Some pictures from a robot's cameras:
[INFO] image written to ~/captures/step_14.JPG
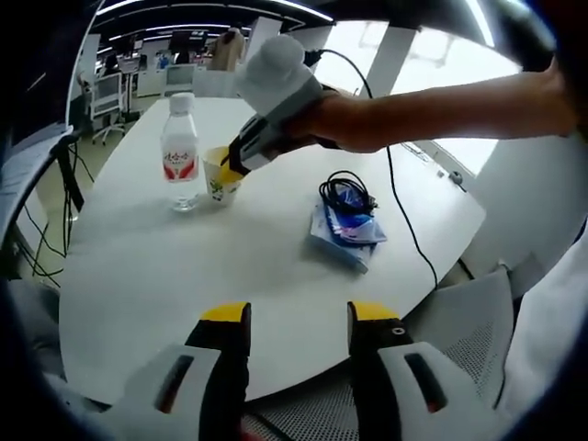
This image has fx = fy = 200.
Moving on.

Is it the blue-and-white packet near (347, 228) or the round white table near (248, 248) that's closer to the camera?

The round white table is closer to the camera.

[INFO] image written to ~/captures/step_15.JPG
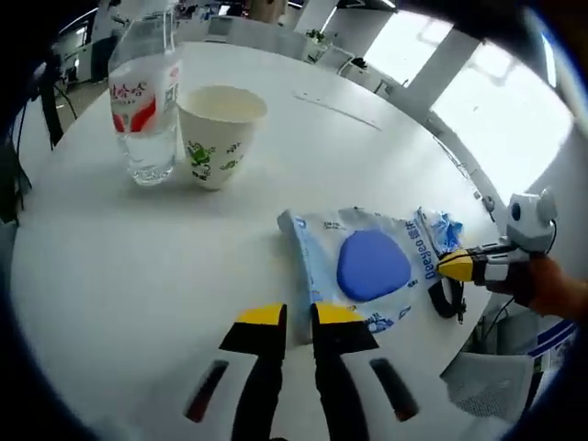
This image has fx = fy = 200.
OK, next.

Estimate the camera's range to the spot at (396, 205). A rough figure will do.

About 287 millimeters from the camera.

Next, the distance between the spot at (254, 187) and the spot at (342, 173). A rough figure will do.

I'd say 137 millimeters.

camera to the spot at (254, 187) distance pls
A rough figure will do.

192 millimeters or so.

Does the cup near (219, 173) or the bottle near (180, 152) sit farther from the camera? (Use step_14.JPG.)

That's the cup.

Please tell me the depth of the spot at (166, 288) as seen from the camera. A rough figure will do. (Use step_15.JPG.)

That's 110 millimeters.

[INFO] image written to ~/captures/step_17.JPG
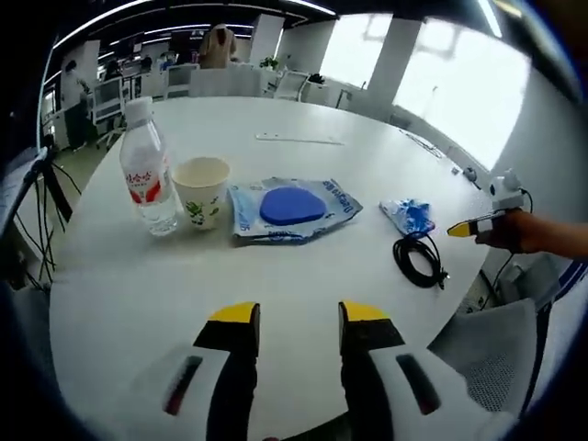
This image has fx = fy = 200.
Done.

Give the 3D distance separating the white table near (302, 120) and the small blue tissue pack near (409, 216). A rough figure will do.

Looks like 573 millimeters.

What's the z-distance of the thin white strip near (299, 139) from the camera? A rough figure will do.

Approximately 543 millimeters.

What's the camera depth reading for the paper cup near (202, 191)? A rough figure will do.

192 millimeters or so.

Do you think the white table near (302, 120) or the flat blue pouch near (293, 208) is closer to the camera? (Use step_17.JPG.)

The flat blue pouch is closest.

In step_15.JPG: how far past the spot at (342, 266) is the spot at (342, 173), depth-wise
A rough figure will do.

by 101 millimeters

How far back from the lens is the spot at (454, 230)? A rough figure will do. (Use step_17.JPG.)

Approximately 288 millimeters.

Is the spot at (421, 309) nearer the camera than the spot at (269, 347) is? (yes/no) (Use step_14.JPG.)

No

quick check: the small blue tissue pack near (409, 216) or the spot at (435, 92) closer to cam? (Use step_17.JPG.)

The nearer one is the small blue tissue pack near (409, 216).

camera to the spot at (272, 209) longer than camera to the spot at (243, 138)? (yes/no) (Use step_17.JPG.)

No

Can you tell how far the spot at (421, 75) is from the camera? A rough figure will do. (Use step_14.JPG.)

1810 millimeters from the camera.

